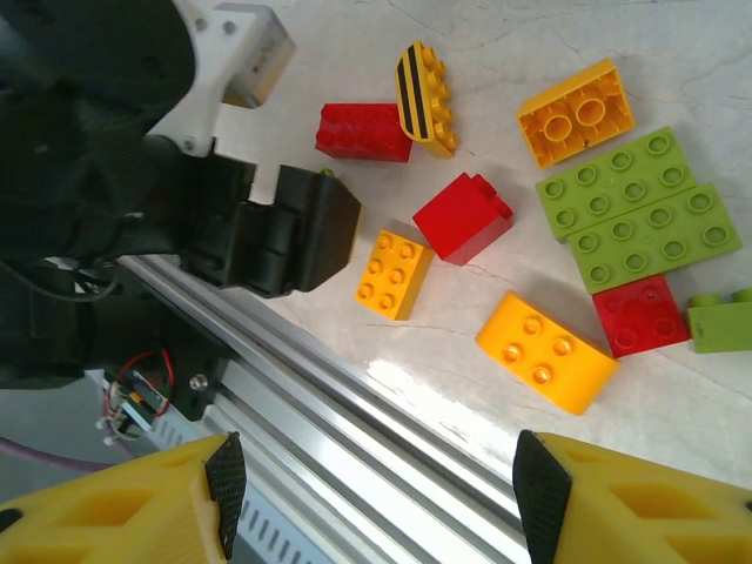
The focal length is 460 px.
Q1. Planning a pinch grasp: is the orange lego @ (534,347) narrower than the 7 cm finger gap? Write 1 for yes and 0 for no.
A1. 1

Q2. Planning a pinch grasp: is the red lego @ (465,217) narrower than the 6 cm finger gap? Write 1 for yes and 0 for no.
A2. 1

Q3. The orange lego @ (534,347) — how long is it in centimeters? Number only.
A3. 5.8

